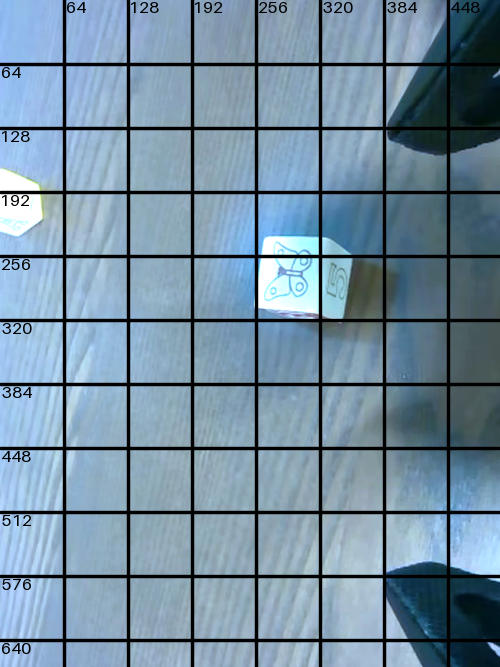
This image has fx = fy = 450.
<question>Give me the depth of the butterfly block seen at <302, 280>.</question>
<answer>About 17.9 cm.</answer>
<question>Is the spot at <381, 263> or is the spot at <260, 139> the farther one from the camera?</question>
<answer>The spot at <260, 139>.</answer>
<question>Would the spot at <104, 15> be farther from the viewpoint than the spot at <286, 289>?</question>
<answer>Yes.</answer>
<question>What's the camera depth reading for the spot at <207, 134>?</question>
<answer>About 25.7 cm.</answer>
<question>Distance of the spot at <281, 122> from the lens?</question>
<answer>About 23.3 cm.</answer>
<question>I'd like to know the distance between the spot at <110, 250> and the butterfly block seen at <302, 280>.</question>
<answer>About 15.9 cm.</answer>
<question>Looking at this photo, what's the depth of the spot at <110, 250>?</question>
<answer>About 29.0 cm.</answer>
